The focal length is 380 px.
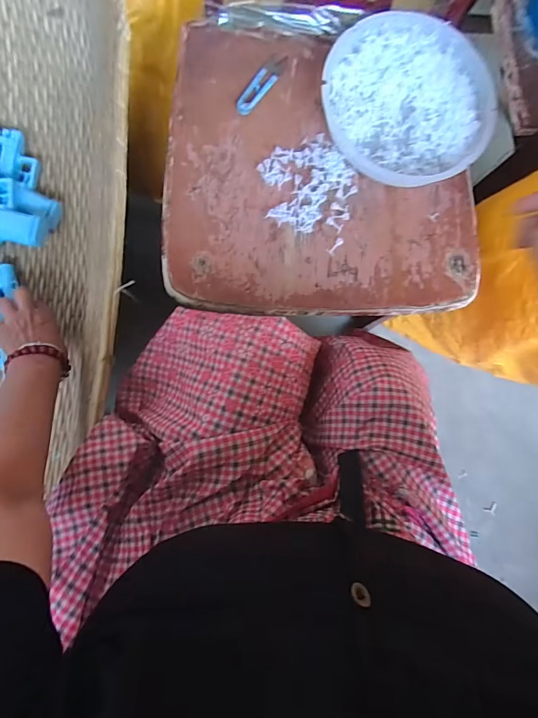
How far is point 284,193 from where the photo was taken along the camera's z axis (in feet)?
1.604

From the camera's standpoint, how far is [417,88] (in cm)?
50.0

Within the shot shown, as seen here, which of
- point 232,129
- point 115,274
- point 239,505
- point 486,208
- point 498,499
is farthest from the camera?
point 498,499

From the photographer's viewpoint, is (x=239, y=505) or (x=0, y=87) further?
(x=0, y=87)

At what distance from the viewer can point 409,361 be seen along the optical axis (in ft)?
1.536

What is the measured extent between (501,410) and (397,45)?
2.564 feet

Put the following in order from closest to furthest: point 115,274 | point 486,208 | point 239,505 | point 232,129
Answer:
1. point 239,505
2. point 115,274
3. point 232,129
4. point 486,208

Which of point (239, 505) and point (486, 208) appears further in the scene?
point (486, 208)

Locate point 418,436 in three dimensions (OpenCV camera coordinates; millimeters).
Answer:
(161, 83, 405)

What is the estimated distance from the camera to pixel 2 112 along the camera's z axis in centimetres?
58.9

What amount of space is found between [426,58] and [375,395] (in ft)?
1.473

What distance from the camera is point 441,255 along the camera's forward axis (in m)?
0.506

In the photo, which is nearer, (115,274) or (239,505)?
(239,505)

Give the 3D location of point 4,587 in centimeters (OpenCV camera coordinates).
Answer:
(-16.6, 14.3, 23.7)

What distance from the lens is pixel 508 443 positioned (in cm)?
90.0

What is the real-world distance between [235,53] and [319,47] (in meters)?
0.116

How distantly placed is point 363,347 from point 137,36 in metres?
0.602

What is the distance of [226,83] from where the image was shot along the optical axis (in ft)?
1.602

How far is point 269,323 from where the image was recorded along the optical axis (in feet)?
1.320

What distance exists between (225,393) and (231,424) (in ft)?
0.109

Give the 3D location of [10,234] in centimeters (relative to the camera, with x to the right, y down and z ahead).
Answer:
(-37.0, -17.8, 54.0)

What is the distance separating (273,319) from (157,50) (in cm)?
52.6

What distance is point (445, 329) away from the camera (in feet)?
2.366
